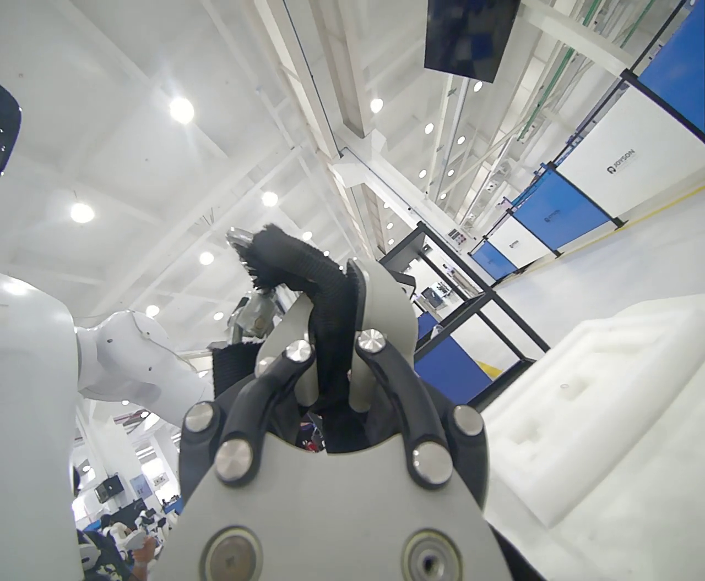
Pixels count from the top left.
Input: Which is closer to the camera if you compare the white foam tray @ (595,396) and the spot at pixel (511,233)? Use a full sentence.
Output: For the white foam tray @ (595,396) versus the spot at pixel (511,233), closer to the camera is the white foam tray @ (595,396).
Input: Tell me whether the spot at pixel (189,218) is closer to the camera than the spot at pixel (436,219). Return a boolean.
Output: True
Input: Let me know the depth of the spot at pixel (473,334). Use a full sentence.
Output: From the viewpoint of this photo, the spot at pixel (473,334) is 3.72m away.
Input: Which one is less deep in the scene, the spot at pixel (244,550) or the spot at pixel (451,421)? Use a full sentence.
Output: From the camera's viewpoint, the closer of the spot at pixel (244,550) and the spot at pixel (451,421) is the spot at pixel (244,550).
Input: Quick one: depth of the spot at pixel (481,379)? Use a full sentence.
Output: From the lens, the spot at pixel (481,379) is about 1.90m away.
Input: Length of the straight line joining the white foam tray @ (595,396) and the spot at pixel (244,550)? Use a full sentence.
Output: The straight-line distance between the white foam tray @ (595,396) and the spot at pixel (244,550) is 0.41m.
